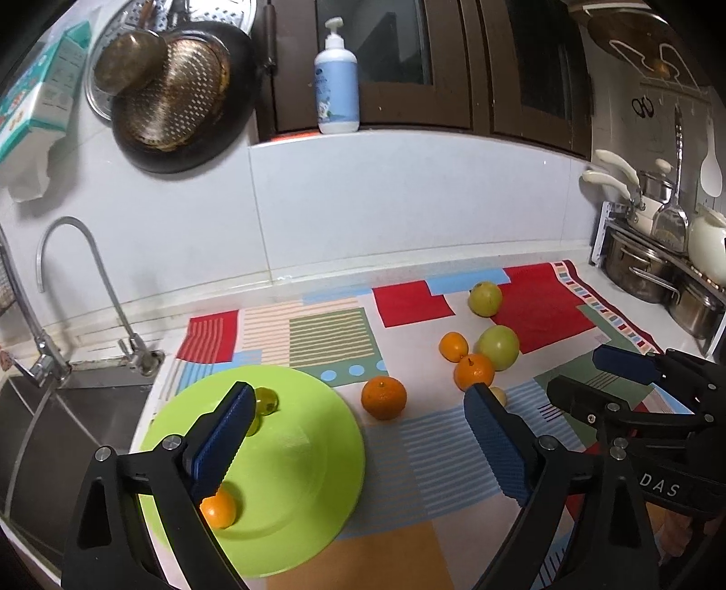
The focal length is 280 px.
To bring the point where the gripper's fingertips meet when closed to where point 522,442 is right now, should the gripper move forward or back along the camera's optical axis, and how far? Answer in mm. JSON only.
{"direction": "back", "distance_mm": 62}

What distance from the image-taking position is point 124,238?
1.028ft

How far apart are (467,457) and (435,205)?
0.350 metres

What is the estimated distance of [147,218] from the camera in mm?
311

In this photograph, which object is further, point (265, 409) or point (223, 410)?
point (265, 409)

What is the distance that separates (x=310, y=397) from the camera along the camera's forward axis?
255mm

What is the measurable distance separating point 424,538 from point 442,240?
0.411 meters

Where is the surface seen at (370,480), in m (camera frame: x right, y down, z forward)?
(0.009, 0.139, 0.195)

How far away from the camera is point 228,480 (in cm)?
18.8

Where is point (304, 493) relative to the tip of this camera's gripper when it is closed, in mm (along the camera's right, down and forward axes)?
(-43, 111, 51)

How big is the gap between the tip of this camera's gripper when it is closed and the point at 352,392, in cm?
15.6

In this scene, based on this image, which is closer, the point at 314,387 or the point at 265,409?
the point at 265,409

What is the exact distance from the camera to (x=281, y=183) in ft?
1.116

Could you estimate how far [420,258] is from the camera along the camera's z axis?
43.9 centimetres

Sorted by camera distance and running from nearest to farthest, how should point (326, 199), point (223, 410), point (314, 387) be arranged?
1. point (223, 410)
2. point (314, 387)
3. point (326, 199)

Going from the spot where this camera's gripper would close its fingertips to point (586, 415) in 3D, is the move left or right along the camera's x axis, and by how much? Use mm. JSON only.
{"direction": "right", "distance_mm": 113}

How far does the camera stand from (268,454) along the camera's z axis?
21.3 cm

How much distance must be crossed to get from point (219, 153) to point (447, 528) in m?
0.470

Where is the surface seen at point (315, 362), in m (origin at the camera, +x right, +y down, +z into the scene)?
(-0.052, 0.063, 0.319)

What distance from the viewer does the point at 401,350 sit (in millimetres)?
328

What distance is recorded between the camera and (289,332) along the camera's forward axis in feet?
1.198

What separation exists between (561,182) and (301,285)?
53.9 centimetres

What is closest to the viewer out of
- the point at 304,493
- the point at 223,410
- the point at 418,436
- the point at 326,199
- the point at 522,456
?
the point at 522,456

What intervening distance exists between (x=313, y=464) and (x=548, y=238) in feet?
1.917

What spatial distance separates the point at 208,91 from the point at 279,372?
0.338 metres

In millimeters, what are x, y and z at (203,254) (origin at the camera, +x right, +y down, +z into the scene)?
(-233, -81, 366)

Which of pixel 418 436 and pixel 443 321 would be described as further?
pixel 443 321
